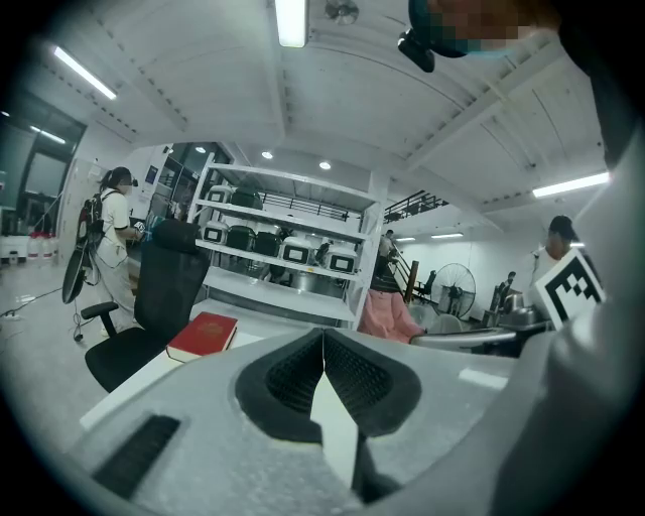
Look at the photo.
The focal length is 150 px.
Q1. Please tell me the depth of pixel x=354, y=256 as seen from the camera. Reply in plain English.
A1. Maybe 1.53 m.

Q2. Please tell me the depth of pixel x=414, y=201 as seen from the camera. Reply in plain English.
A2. Maybe 5.20 m.

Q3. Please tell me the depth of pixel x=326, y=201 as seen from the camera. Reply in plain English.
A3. Maybe 1.98 m.

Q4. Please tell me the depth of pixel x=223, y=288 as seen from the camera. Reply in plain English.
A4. Maybe 1.40 m.

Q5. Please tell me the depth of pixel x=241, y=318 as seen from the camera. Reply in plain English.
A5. Maybe 1.73 m.

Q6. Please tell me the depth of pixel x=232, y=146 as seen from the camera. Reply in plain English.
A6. Maybe 5.22 m.

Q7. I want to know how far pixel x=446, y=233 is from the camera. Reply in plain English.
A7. Around 4.11 m.

